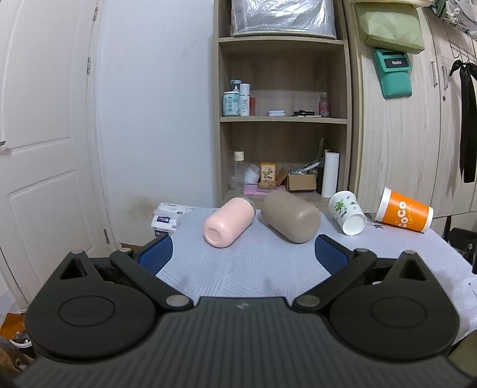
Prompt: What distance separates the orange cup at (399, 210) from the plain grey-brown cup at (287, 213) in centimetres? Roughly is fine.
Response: 26 centimeters

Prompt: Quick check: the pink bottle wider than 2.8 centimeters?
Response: Yes

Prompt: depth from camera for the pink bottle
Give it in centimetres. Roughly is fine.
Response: 39 centimeters

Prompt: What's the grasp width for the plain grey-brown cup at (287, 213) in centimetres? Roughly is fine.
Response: 7 centimeters

